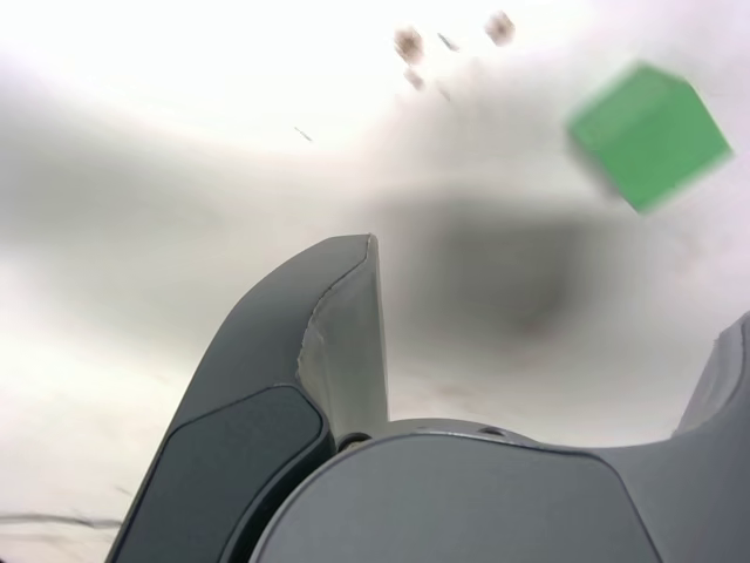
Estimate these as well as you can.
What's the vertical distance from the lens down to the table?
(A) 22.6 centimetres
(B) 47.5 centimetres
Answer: A
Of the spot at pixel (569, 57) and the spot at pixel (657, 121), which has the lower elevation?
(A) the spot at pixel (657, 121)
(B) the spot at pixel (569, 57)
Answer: B
